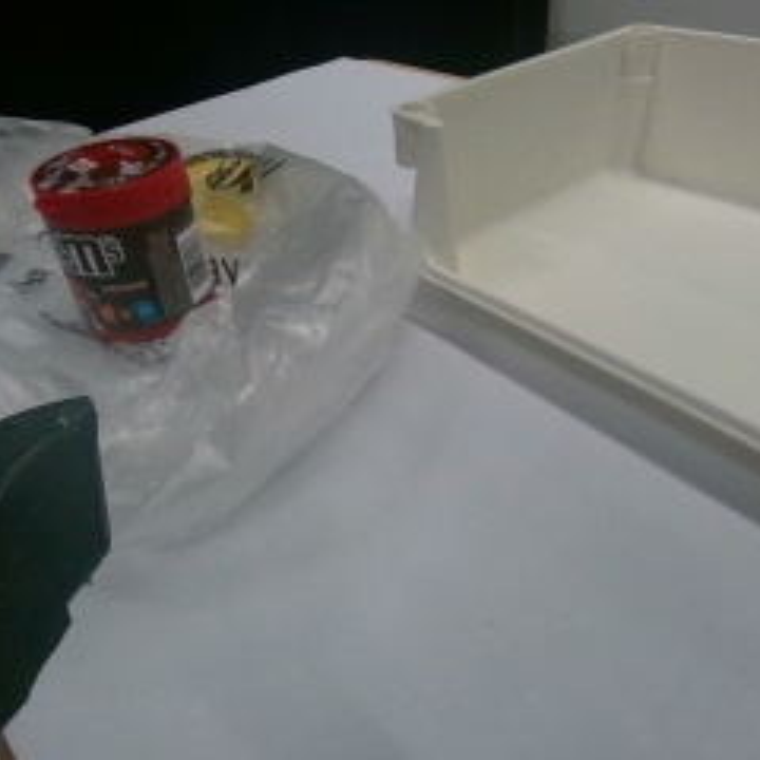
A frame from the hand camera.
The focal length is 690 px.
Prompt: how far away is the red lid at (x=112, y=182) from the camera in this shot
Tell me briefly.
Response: Close to 278 millimetres.

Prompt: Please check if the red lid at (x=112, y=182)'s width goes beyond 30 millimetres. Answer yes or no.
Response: yes

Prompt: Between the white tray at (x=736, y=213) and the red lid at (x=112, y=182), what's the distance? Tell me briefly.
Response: 314 millimetres or so.

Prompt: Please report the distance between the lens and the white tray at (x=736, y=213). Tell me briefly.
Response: 369 millimetres or so.

